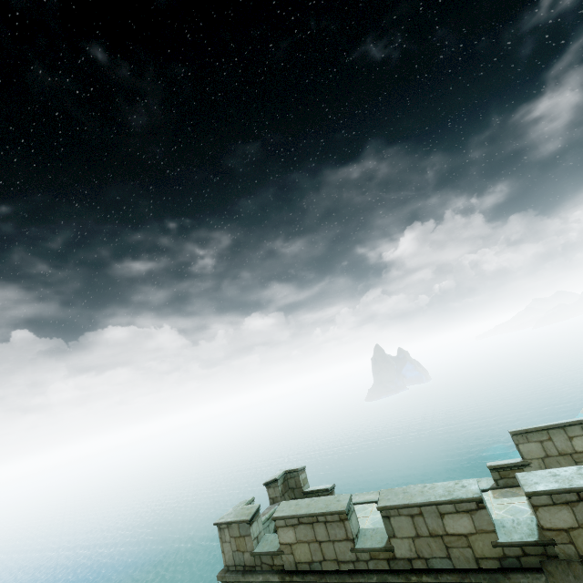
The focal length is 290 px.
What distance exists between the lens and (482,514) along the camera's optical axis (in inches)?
233

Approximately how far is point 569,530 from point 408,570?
321cm

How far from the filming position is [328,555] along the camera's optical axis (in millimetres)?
7172

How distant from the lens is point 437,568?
6.12 metres

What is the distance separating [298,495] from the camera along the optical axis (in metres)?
11.2

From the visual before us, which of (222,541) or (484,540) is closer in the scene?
(484,540)

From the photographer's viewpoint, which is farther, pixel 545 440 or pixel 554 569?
pixel 545 440

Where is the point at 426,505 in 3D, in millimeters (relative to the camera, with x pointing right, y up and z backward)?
(2942, -4646, -6340)

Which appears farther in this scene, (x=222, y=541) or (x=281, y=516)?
(x=222, y=541)

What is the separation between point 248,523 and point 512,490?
7.49 meters

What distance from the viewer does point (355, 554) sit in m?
6.89

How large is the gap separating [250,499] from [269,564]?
6.20 ft

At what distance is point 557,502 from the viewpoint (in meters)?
5.44

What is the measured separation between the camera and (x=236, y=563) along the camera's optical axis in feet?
27.3

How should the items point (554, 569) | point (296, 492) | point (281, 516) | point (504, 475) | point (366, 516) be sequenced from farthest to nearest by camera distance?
1. point (296, 492)
2. point (366, 516)
3. point (504, 475)
4. point (281, 516)
5. point (554, 569)

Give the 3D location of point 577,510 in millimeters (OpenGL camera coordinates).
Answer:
(5210, -3984, -5301)

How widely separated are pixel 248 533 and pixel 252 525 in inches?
8.4

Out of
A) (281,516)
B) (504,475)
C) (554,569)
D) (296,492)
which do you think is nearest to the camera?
(554,569)

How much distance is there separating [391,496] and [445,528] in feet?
3.93

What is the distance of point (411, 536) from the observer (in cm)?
643

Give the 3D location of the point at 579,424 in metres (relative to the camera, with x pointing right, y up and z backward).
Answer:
(7.82, -3.59, -7.90)

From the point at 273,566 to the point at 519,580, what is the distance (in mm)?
5631

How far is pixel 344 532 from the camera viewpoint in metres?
7.07
